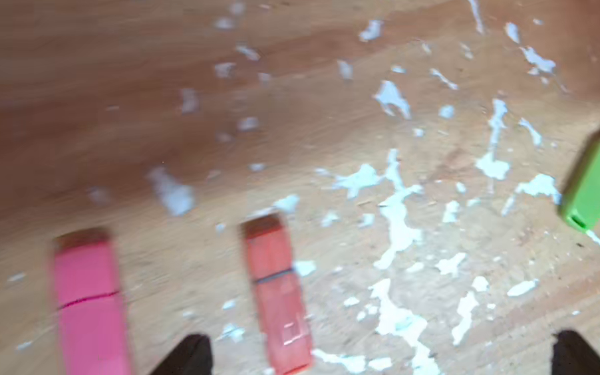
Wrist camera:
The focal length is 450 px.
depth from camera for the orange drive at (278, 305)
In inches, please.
7.5 in
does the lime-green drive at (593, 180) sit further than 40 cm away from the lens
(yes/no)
No
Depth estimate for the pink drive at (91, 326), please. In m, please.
0.184 m
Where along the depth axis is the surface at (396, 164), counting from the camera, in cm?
19.8 cm
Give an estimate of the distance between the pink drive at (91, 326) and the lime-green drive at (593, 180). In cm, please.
22.4 cm
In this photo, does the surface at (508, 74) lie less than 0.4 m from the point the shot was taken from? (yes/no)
Yes
